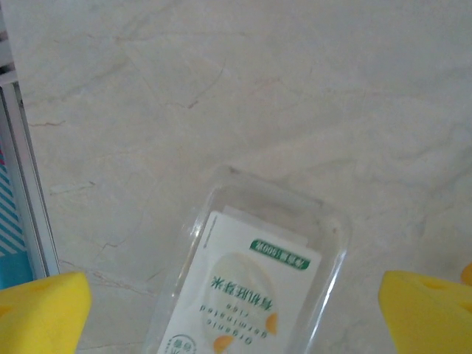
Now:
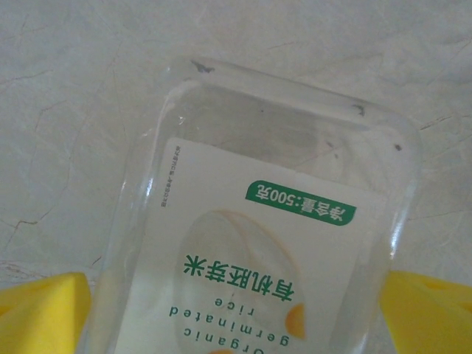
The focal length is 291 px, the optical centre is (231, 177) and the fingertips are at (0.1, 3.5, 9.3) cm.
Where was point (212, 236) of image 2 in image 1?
[229, 267]
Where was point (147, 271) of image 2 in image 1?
[191, 283]
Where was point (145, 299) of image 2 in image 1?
[188, 299]
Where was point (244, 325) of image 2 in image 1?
[242, 322]
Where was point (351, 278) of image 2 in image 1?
[305, 301]
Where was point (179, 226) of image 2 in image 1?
[211, 259]
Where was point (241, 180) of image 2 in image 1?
[248, 238]
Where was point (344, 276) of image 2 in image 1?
[301, 299]
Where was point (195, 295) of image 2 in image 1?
[215, 300]
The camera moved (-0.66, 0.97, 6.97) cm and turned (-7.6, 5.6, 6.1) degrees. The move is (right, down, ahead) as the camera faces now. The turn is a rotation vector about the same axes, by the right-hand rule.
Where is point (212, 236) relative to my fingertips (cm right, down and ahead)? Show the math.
In image 1: (229, 267)
Lens distortion: small
Without the rotation = (229, 267) rotated by (7.6, -5.6, -6.1) degrees = (208, 228)
Shift in y = 228 - 236 = -8 px, too small to triangulate
Depth: about 8.4 cm
Right of the camera = (x - centre x) * depth / focal length = (212 - 231) * 8.4 / 291 = -0.5 cm
Down from the camera = (y - centre y) * depth / focal length = (236 - 177) * 8.4 / 291 = 1.7 cm
Offset = (right, down, depth) - fingertips = (-0.5, 1.7, 8.4) - (0.1, 3.5, 9.3) = (-0.6, -1.8, -0.9) cm
Would the fingertips close on that exact spot? no
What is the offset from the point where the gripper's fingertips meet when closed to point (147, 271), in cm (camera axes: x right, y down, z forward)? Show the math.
In image 1: (191, 283)
Lens distortion: small
Without the rotation = (191, 283) rotated by (7.6, -5.6, -6.1) degrees = (173, 247)
Shift in x = 173 - 147 = 26 px
Pixels from centre = 173 - 231 = -58 px
Depth = (focal length * move right - pixels from centre * move ahead) / shift = (291 * (-0.66) - (-58) * 6.97) / 26 = (-192.06 - (-404.26)) / 26 = 212.2 / 26 = 8.2 cm
Right of the camera = (x - centre x) * depth / focal length = (147 - 231) * 8.2 / 291 = -2.4 cm
Down from the camera = (y - centre y) * depth / focal length = (271 - 177) * 8.2 / 291 = 2.6 cm
Offset = (right, down, depth) - fingertips = (-2.4, 2.6, 8.2) - (0.1, 3.5, 9.3) = (-2.5, -0.9, -1.1) cm
Would the fingertips close on that exact spot? maybe
